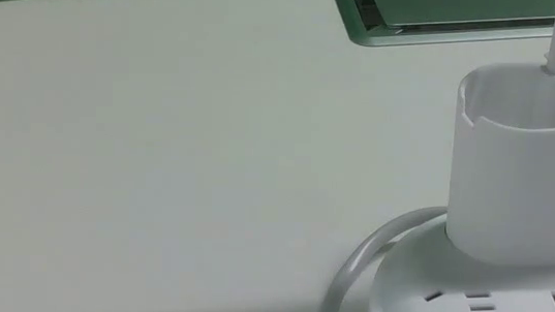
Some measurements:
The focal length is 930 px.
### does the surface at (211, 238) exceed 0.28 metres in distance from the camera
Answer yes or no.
yes

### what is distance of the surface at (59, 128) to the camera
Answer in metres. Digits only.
0.457

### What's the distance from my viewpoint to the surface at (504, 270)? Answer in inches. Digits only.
12.6

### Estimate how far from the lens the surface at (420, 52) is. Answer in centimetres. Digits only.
52.1

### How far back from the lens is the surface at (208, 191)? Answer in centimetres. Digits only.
41.1

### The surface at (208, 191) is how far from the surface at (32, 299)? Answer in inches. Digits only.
3.7

